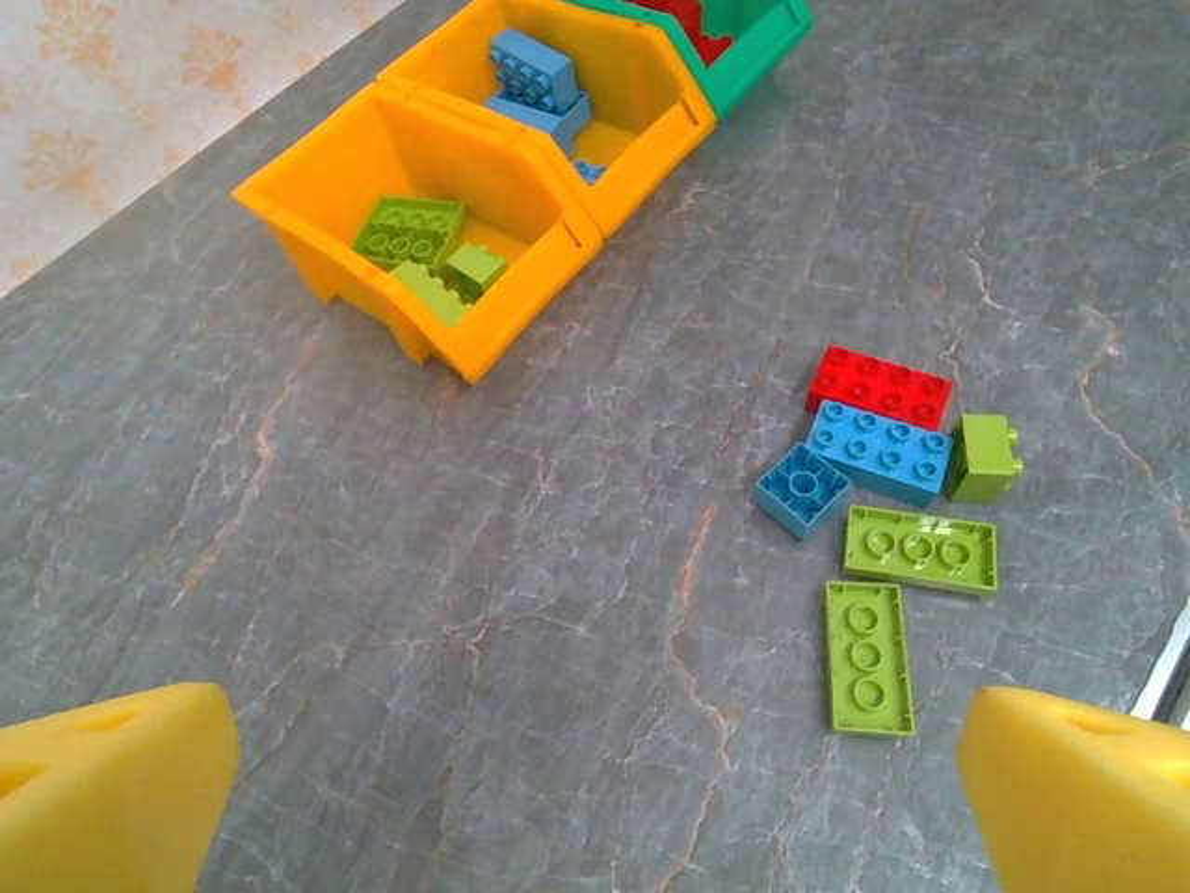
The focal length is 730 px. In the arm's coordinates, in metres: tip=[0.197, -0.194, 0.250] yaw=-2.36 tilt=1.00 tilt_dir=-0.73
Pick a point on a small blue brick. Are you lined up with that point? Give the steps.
Small blue brick: at (899, 460)
Where the gripper would land if lowered straight down: (665, 834)
Error right in the picture ≈ 0.120 m
Error up in the picture ≈ 0.154 m
Picture right, in the arm's axes = (cos(yaw), sin(yaw)) = (cos(-2.36), sin(-2.36)) = (-0.710, -0.704)
Picture up, in the arm's axes = (-sin(yaw), cos(yaw)) = (0.704, -0.710)
Move = error right * picture right + error up * picture up = 0.120 * (-0.710, -0.704) + 0.154 * (0.704, -0.710) = (0.023, -0.194) m
Target = tip + move = (0.197, -0.194) + (0.023, -0.194) = (0.220, -0.388) m
Distance to move = sqrt(0.023^2 + (-0.194)^2) = 0.195 m
Lined up (within 0.02 m)? 0.195 >= 0.02, so no
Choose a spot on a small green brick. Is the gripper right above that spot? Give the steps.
Small green brick: at (986, 466)
Where the gripper would land if lowered straight down: (665, 834)
Error right in the picture ≈ 0.153 m
Error up in the picture ≈ 0.143 m
Picture right, in the arm's axes = (cos(yaw), sin(yaw)) = (cos(-2.36), sin(-2.36)) = (-0.710, -0.704)
Picture up, in the arm's axes = (-sin(yaw), cos(yaw)) = (0.704, -0.710)
Move = error right * picture right + error up * picture up = 0.153 * (-0.710, -0.704) + 0.143 * (0.704, -0.710) = (-0.008, -0.209) m
Target = tip + move = (0.197, -0.194) + (-0.008, -0.209) = (0.189, -0.403) m
Distance to move = sqrt((-0.008)^2 + (-0.209)^2) = 0.209 m
Lined up (within 0.02 m)? 0.209 >= 0.02, so no
